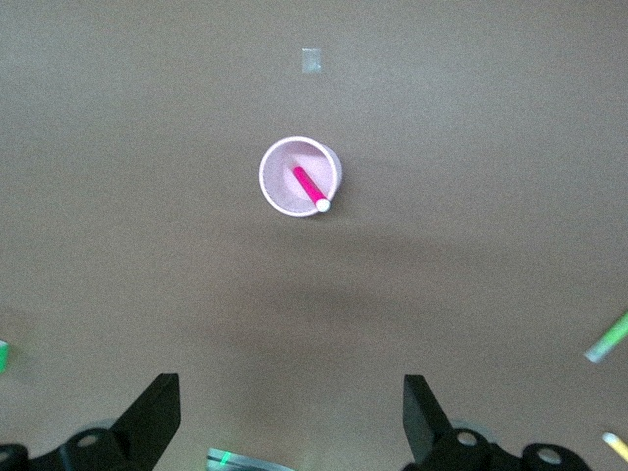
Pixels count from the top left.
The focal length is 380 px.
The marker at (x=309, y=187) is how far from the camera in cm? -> About 44.7 centimeters.
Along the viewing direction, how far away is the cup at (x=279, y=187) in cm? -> About 49.8 centimeters.
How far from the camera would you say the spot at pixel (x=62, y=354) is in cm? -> About 67.0 centimeters.
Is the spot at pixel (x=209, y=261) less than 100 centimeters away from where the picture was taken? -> Yes.
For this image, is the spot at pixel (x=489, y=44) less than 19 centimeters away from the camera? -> No.
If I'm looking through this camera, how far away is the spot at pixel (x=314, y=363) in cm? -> About 59.5 centimeters.
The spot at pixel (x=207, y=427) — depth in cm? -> About 65.8 centimeters.
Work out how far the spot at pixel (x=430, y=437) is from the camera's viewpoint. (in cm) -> About 11.5 centimeters.
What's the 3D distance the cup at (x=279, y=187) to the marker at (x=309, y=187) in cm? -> About 6.5 centimeters.
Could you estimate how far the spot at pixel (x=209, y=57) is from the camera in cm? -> About 51.0 centimeters.
